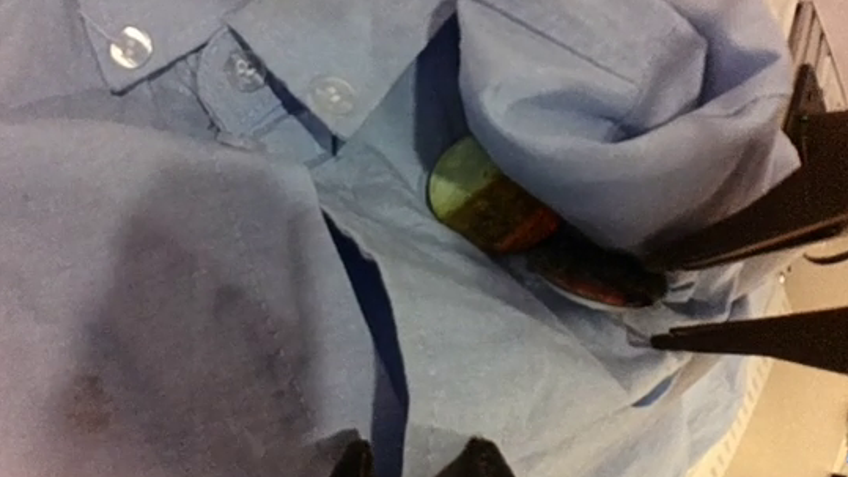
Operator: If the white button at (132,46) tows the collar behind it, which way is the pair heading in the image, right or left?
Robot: Left
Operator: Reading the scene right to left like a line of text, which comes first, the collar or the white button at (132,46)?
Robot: The collar
